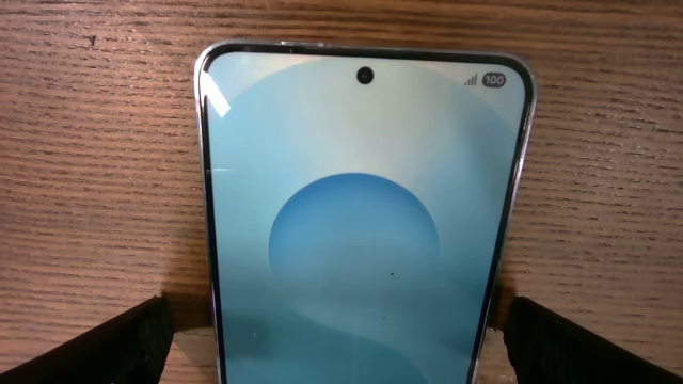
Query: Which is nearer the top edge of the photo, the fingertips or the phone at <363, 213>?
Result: The phone at <363, 213>
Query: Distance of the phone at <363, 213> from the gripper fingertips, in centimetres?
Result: About 3.1 cm
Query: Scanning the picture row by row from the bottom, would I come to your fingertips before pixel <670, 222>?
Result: Yes
